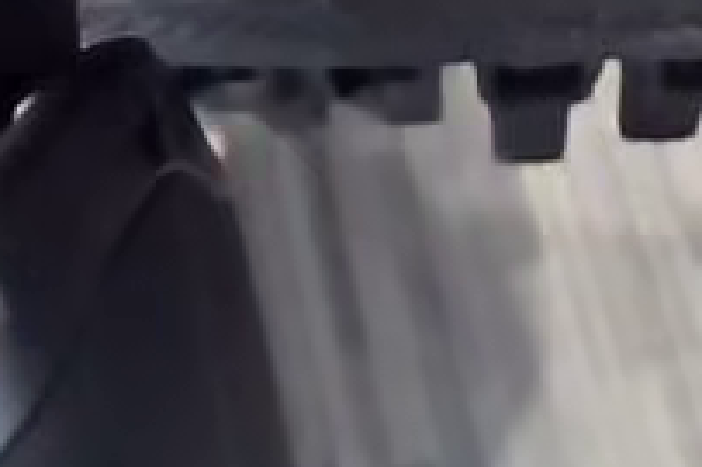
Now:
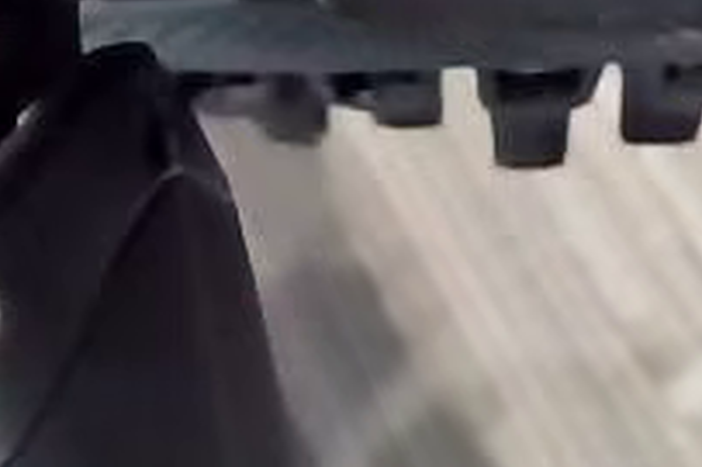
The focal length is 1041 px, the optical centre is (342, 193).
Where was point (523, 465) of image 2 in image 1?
[545, 315]
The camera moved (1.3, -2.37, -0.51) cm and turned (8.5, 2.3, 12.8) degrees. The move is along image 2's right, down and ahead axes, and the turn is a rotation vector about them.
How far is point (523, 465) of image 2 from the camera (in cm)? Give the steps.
Same point in image 1: (545, 315)
Lens distortion: small
With the camera's turn undone = (545, 315) rotated by (-8.5, -2.3, -12.8) degrees = (547, 428)
Disparity in y = 428 - 465 = -37 px
Pixels from centre = 428 - 193 = 235 px
Depth = (focal length × move down - pixels from centre × move ahead) / disparity = (1041 × (-2.37) - 235 × (-0.51)) / (-37) = (-2467.17 - (-119.85)) / (-37) = -2347.32 / (-37) = 63.4 cm
